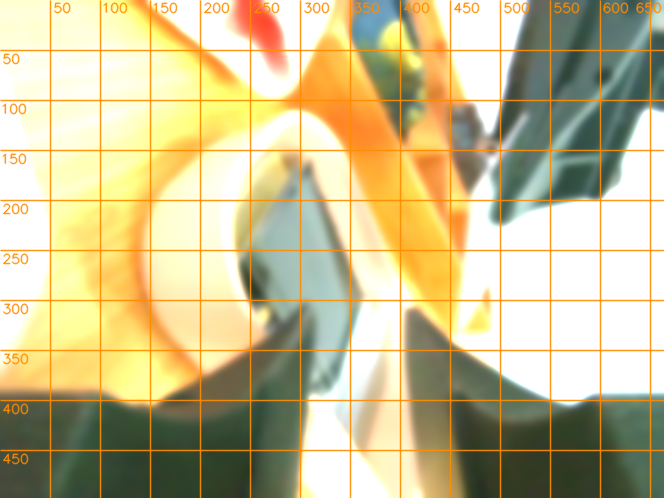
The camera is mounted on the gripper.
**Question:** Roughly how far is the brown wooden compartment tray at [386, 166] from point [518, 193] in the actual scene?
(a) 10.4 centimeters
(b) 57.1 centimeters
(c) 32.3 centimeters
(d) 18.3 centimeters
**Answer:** a

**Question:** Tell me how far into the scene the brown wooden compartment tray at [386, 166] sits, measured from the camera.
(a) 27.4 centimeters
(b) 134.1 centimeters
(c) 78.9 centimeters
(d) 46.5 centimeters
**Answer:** a

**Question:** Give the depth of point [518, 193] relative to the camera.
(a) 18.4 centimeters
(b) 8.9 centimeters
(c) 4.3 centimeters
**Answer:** a

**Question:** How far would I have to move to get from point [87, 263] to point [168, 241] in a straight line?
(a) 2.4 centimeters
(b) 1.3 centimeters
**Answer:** a

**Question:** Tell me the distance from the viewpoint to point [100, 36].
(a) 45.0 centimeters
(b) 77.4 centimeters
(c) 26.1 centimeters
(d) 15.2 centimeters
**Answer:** d

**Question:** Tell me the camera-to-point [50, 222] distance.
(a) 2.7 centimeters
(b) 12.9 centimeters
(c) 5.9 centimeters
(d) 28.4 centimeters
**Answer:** b

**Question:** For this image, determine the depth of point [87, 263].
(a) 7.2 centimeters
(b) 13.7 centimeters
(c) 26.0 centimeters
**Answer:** b

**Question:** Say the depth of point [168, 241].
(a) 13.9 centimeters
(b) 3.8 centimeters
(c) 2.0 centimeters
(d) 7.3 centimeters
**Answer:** a

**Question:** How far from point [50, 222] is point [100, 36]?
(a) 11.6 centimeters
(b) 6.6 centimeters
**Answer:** b

